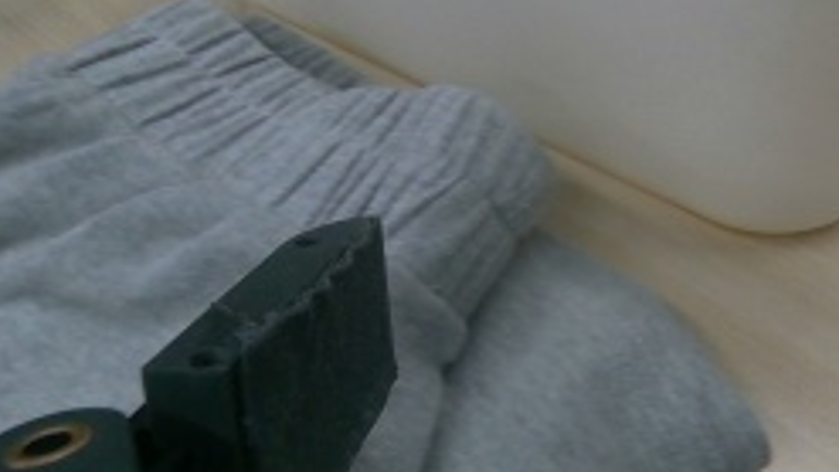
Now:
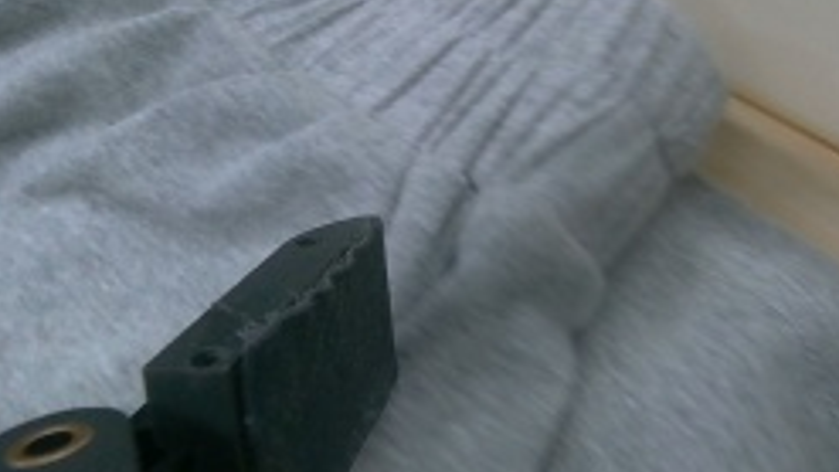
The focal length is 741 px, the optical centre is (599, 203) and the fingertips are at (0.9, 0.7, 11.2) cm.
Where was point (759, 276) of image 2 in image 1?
[589, 311]
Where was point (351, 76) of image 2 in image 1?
[254, 180]
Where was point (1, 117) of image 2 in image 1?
out of view
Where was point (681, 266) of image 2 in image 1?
[534, 309]
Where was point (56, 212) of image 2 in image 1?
[10, 314]
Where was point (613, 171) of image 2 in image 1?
[455, 234]
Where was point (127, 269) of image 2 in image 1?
[73, 355]
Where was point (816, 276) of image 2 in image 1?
[635, 306]
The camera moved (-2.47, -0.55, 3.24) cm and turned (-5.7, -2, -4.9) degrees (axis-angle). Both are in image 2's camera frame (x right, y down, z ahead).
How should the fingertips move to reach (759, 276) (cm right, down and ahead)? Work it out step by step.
In image 1: (589, 311)
Lens distortion: small
With the camera's turn undone = (589, 311) rotated by (5.7, 2, 4.9) degrees = (609, 236)
Shift in x = 609 - 759 = -150 px
Pixels from centre = 609 - 599 = 10 px
Depth = (focal length * move right - pixels from centre * move ahead) / shift = (741 * (-2.47) - 10 * 3.24) / (-150) = (-1830.27 - 32.4) / (-150) = -1862.67 / (-150) = 12.4 cm
Right of the camera = (x - centre x) * depth / focal length = (759 - 599) * 12.4 / 741 = 2.7 cm
Down from the camera = (y - centre y) * depth / focal length = (276 - 203) * 12.4 / 741 = 1.2 cm
Offset = (right, down, depth) - fingertips = (2.7, 1.2, 12.4) - (0.9, 0.7, 11.2) = (1.8, 0.5, 1.2) cm
If I closed now, would that point be between the fingertips? maybe
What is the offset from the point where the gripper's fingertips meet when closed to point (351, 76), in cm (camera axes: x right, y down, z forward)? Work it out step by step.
In image 1: (254, 180)
Lens distortion: small
With the camera's turn undone = (254, 180) rotated by (5.7, 2, 4.9) degrees = (288, 78)
Shift in x = 288 - 351 = -63 px
Pixels from centre = 288 - 599 = -311 px
Depth = (focal length * move right - pixels from centre * move ahead) / shift = (741 * (-2.47) - (-311) * 3.24) / (-63) = (-1830.27 - (-1007.64)) / (-63) = -822.63 / (-63) = 13.1 cm
Right of the camera = (x - centre x) * depth / focal length = (351 - 599) * 13.1 / 741 = -4.4 cm
Down from the camera = (y - centre y) * depth / focal length = (76 - 203) * 13.1 / 741 = -2.2 cm
Offset = (right, down, depth) - fingertips = (-4.4, -2.2, 13.1) - (0.9, 0.7, 11.2) = (-5.3, -2.9, 1.9) cm
If I closed now, would that point be between the fingertips? no
